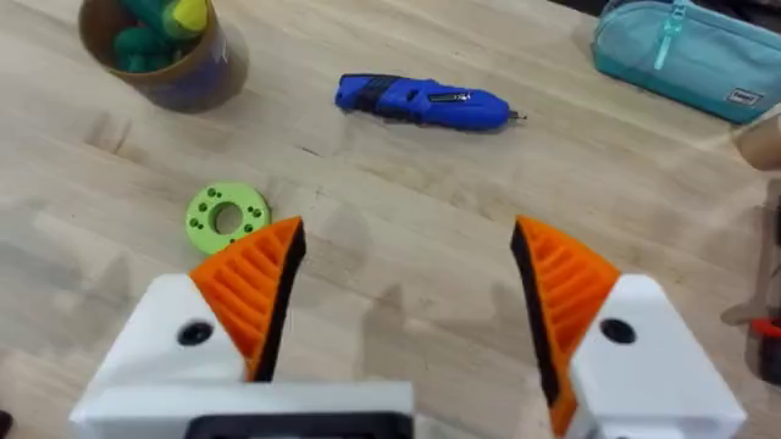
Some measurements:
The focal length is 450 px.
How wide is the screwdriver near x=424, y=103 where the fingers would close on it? Close to 52 millimeters.
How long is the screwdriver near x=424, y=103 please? I'd put the screwdriver near x=424, y=103 at 240 millimeters.
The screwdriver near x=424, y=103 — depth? The screwdriver near x=424, y=103 sits about 521 millimeters away.
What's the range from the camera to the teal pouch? 524 millimeters from the camera.
